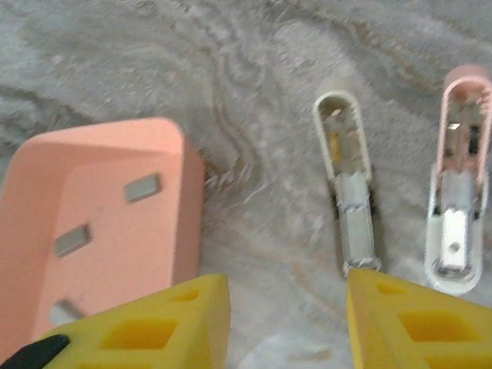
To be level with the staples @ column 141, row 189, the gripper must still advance 167 mm.
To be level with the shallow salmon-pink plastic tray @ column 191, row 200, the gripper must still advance 136 mm.
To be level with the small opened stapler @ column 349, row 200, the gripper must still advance 116 mm.
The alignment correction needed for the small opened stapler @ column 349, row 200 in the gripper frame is 36 mm to the right and 53 mm down.
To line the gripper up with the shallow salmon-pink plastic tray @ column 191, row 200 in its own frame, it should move 56 mm to the left and 67 mm down.
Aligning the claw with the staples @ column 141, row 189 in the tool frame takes 98 mm to the left and 78 mm down.
